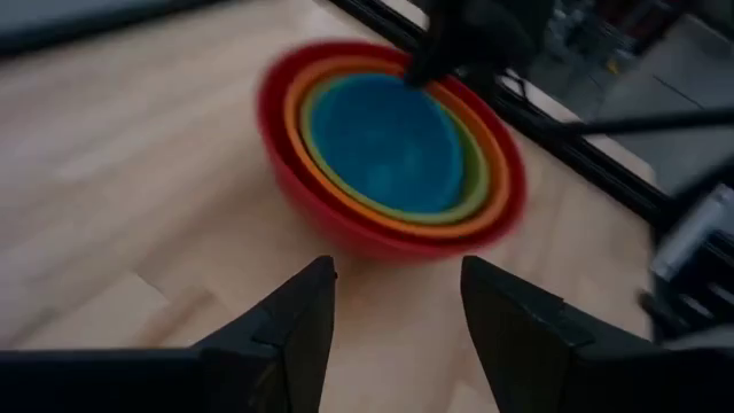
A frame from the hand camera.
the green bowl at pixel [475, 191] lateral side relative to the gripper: right
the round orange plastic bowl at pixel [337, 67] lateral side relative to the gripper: left
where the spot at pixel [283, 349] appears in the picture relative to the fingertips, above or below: below
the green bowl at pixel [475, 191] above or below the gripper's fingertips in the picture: above
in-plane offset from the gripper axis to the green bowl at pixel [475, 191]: 8.9 cm to the right and 4.8 cm down
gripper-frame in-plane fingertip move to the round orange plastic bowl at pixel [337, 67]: 4.3 cm to the left and 6.3 cm up
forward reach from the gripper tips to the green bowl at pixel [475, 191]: 24.2 cm
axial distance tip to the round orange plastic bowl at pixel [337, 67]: 29.2 cm
